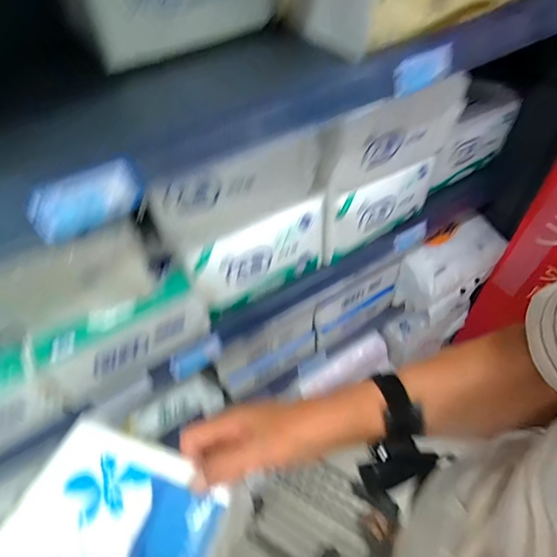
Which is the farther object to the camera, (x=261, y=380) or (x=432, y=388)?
(x=261, y=380)

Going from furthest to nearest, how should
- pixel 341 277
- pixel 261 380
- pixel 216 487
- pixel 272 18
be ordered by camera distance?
1. pixel 261 380
2. pixel 341 277
3. pixel 272 18
4. pixel 216 487

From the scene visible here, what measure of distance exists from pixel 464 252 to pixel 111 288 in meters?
0.771

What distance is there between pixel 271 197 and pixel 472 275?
56.6cm

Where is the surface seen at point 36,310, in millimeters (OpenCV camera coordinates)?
(-298, 39, 482)

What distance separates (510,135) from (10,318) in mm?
898

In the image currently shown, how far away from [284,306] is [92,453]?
45.8 cm

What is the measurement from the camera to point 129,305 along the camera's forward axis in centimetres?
52.2

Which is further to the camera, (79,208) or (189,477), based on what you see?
(79,208)

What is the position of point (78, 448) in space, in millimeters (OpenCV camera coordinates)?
(-172, 146, 337)

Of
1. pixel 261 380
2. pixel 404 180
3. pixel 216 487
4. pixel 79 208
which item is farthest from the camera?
pixel 261 380

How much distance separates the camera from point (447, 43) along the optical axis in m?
0.480

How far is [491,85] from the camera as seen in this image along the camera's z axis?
2.321ft

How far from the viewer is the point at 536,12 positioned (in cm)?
51.3

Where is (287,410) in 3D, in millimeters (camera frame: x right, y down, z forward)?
(8, 114, 339)

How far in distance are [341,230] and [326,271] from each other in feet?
0.331

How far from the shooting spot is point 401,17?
18.12 inches

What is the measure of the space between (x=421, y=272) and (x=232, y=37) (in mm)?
615

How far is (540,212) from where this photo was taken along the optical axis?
2.649 feet

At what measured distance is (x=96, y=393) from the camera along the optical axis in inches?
22.18

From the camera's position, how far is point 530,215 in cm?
83.5

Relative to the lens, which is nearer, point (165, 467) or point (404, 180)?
point (165, 467)

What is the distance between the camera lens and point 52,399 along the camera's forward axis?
53.1 cm
